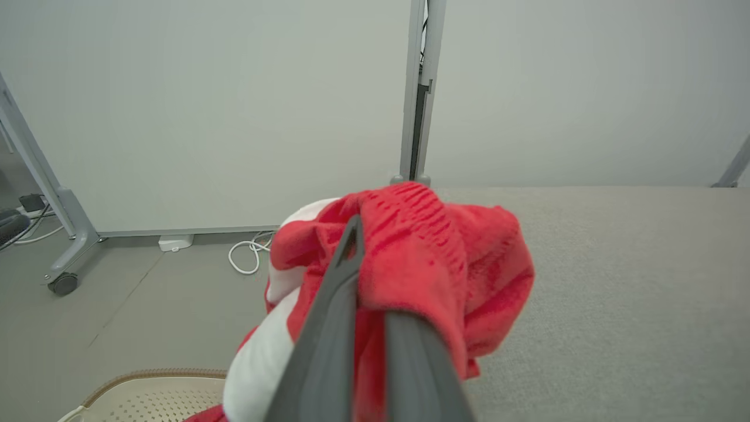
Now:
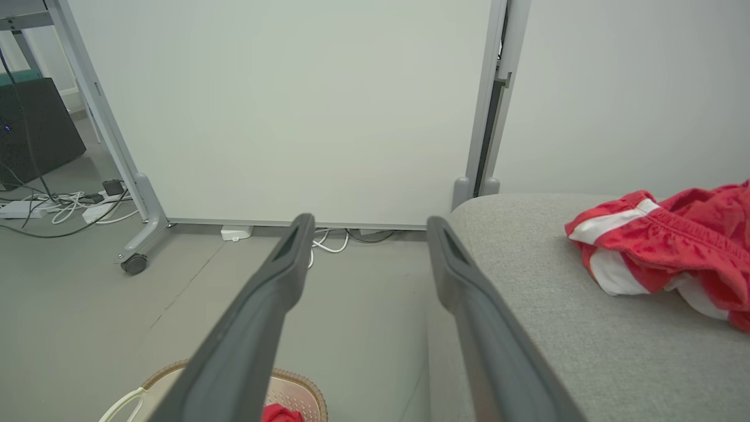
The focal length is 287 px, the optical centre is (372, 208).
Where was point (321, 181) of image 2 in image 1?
[261, 185]
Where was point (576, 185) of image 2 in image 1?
[496, 178]
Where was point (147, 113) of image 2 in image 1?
[67, 122]
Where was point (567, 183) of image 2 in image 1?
[488, 176]
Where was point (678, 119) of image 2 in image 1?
[575, 117]
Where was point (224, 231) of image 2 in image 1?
[161, 241]
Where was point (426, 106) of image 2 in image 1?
[358, 111]
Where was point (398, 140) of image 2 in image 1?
[334, 143]
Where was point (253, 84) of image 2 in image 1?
[182, 91]
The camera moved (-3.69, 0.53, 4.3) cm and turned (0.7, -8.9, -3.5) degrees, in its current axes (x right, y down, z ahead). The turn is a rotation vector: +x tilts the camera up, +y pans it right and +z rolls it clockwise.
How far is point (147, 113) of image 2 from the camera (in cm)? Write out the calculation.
Match in image 1: (67, 122)
Lens distortion: too large to triangulate
Depth by eye ≈ 75.2 cm
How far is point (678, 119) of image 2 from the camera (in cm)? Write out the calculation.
Match in image 1: (575, 117)
Lens distortion: too large to triangulate
Depth by eye ≈ 63.0 cm
